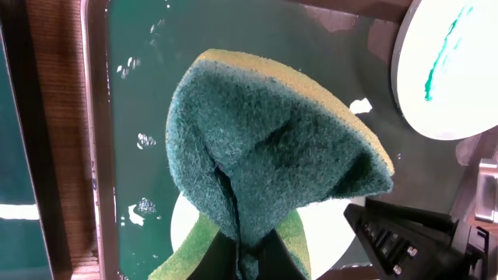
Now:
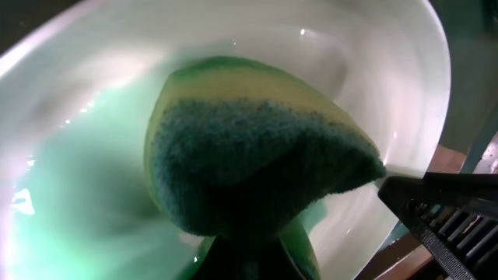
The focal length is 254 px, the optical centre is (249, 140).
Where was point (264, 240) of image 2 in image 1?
on the gripper
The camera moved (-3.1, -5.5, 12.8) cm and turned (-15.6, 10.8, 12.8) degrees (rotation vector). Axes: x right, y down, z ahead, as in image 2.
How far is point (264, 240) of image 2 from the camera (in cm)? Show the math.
Match in image 1: it moves with the camera, so can't triangulate
Estimated depth ~ 7.4 cm
